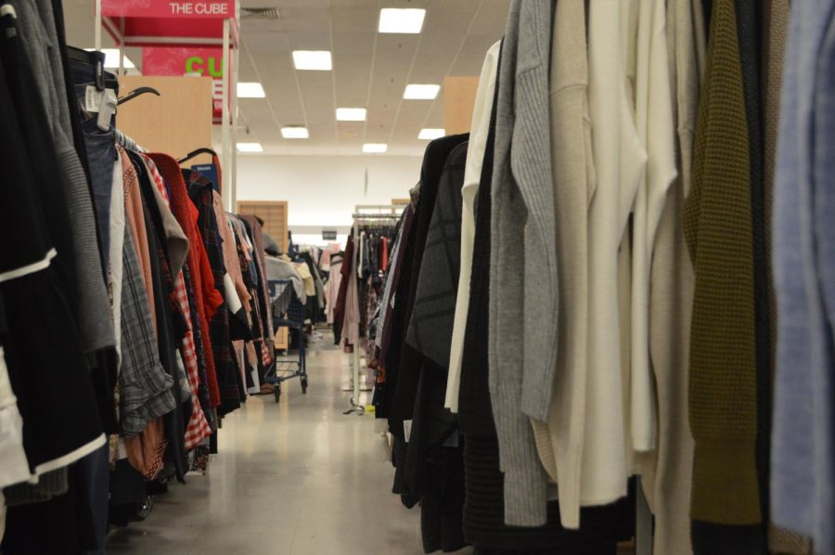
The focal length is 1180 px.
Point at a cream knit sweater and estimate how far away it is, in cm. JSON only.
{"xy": [469, 213], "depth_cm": 220.2}
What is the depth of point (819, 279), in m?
1.423
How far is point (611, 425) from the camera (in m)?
1.832
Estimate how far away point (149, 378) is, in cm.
242.7
